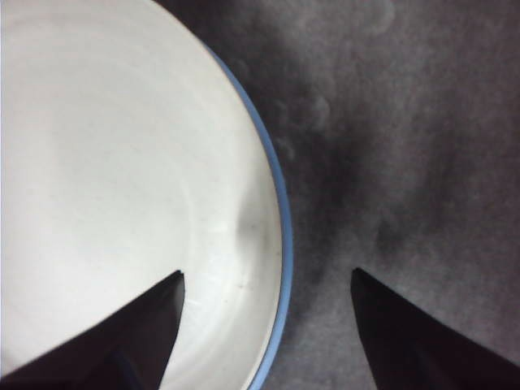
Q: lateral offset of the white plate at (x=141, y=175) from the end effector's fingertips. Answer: The lateral shift required before the jaws line up with the white plate is 57 mm left.
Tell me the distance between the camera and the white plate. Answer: The range from the camera to the white plate is 166 mm.
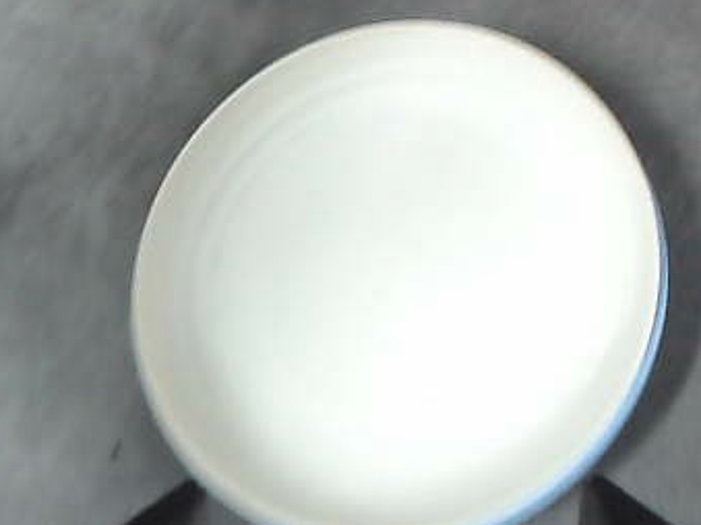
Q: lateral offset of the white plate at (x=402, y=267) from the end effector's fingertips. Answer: The lateral shift required before the jaws line up with the white plate is 5 mm right.
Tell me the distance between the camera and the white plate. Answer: The range from the camera to the white plate is 368 mm.
